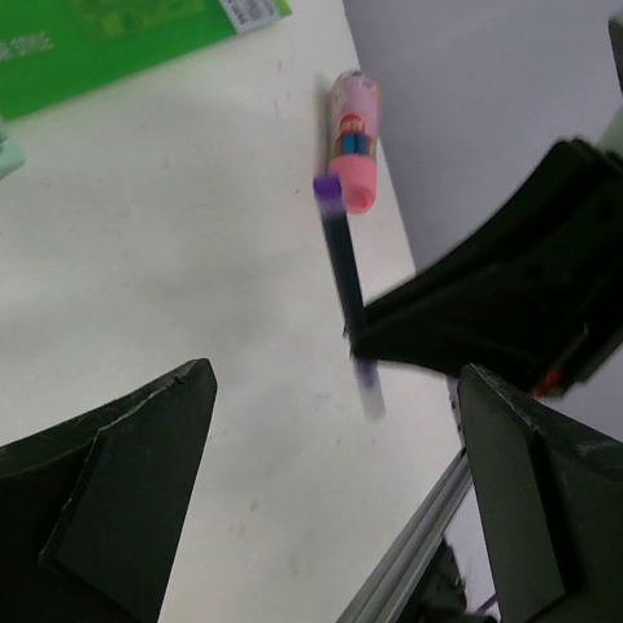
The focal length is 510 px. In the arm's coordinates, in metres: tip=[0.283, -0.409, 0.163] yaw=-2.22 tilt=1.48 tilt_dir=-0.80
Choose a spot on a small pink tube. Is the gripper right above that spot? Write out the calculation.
Small pink tube: at (354, 130)
Where the gripper would land: (54, 437)
Error right in the picture ~ 0.145 m
Error up in the picture ~ 0.295 m
Picture right, in the arm's axes = (cos(yaw), sin(yaw)) = (cos(-2.22), sin(-2.22)) = (-0.605, -0.797)
Picture up, in the arm's axes = (-sin(yaw), cos(yaw)) = (0.797, -0.605)
Move = error right * picture right + error up * picture up = 0.145 * (-0.605, -0.797) + 0.295 * (0.797, -0.605) = (0.147, -0.294) m
New position = tip + move = (0.283, -0.409) + (0.147, -0.294) = (0.430, -0.703) m
Length of the move = sqrt(0.147**2 + (-0.294)**2) = 0.329 m
Lined up (within 0.02 m)? 0.329 >= 0.02, so no
